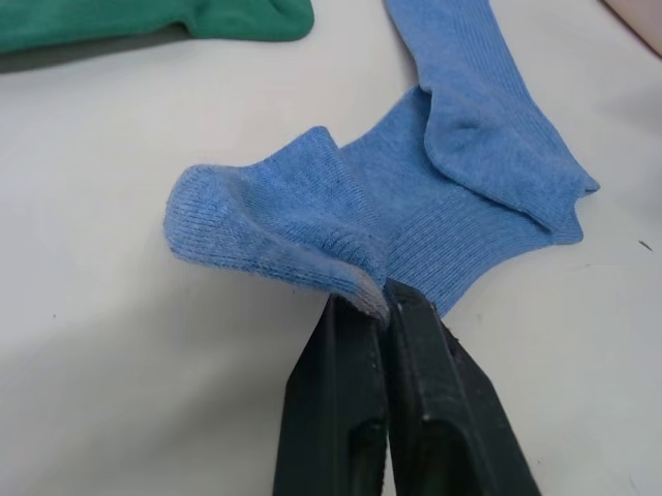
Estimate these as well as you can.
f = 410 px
How much farther than the spot at pixel 80,467 is the spot at pixel 476,51 from the camera? Round it. Spell it out. -> Twelve centimetres
please estimate depth for the spot at pixel 451,113
Round it. Spell it out. -> Seventeen centimetres
How far into the scene is the spot at pixel 626,24, counting from the camera? Round it. Spell it out. -> Thirty-five centimetres
